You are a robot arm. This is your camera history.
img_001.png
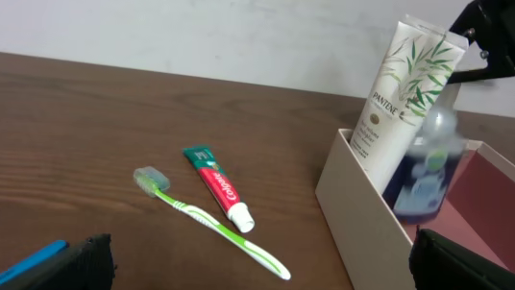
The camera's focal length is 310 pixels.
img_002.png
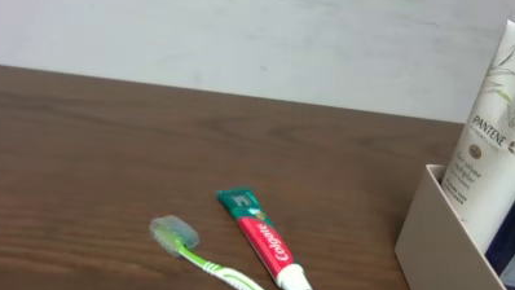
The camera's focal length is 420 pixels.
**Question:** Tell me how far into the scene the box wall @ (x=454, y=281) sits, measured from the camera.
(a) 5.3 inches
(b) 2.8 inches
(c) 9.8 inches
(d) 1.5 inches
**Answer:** (c)

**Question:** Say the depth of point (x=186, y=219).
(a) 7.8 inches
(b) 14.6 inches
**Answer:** (b)

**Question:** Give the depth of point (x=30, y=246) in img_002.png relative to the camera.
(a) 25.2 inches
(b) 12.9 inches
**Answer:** (b)

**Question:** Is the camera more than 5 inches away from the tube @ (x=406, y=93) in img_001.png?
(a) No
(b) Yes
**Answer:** (b)

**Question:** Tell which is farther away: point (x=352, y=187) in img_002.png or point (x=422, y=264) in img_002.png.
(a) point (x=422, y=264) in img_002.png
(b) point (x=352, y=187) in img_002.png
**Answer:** (b)

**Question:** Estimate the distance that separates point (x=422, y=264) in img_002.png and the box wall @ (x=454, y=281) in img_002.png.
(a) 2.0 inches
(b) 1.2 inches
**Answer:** (a)

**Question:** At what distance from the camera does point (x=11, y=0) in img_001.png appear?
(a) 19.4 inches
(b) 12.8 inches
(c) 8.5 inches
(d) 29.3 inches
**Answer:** (a)

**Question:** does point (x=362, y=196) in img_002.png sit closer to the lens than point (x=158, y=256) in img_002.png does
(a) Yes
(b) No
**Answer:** (b)

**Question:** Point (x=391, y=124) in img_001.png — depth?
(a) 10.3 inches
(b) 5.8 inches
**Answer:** (a)

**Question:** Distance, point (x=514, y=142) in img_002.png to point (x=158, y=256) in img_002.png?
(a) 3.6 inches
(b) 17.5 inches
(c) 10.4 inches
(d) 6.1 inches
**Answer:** (c)

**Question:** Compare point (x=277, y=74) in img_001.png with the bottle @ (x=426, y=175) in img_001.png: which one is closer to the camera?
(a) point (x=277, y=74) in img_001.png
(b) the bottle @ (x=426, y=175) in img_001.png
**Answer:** (b)

